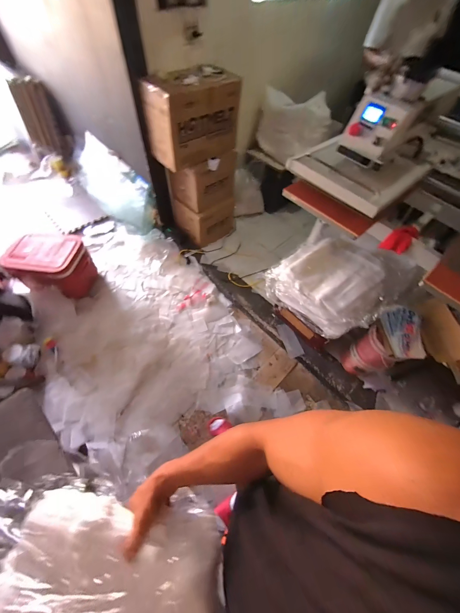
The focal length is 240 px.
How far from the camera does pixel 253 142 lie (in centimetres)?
206.9

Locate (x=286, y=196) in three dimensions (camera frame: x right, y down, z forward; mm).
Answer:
(263, -514, 1100)

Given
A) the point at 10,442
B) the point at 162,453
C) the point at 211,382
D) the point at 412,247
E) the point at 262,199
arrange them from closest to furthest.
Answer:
the point at 10,442
the point at 412,247
the point at 162,453
the point at 211,382
the point at 262,199

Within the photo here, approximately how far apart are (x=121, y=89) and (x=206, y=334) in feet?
5.00

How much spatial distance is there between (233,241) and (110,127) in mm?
1197

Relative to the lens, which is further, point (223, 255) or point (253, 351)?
point (223, 255)

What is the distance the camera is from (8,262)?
1.51 meters

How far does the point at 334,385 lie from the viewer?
58.98 inches

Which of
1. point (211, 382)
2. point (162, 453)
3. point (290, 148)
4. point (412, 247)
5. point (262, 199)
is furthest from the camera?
point (262, 199)

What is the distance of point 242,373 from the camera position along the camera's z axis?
5.136 feet

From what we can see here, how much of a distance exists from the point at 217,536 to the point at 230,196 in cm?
199.9

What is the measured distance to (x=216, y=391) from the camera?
148.9 cm

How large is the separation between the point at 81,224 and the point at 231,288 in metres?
1.68

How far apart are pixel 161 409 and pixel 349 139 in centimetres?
163.5

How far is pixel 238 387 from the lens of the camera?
148.6 centimetres

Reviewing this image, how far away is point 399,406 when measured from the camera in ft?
4.80

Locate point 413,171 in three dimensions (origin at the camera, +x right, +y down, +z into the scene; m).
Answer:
(0.796, -0.585, 1.019)

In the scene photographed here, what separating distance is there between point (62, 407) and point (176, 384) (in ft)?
2.21

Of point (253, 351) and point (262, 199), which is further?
point (262, 199)

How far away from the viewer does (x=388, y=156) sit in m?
1.03

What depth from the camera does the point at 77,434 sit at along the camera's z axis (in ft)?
4.37

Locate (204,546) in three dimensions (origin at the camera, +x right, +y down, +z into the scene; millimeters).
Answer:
(-48, 443, 435)

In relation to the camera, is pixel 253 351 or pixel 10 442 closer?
pixel 10 442
